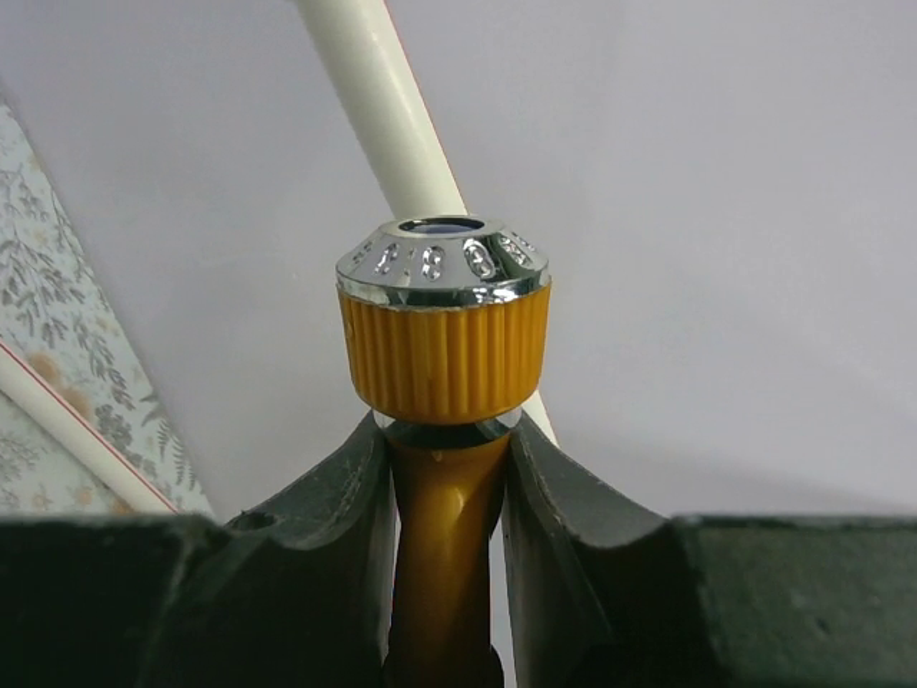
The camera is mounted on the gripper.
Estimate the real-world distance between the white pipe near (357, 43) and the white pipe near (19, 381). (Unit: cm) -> 44.8 cm.
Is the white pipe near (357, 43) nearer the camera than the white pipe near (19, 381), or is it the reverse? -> The white pipe near (357, 43).
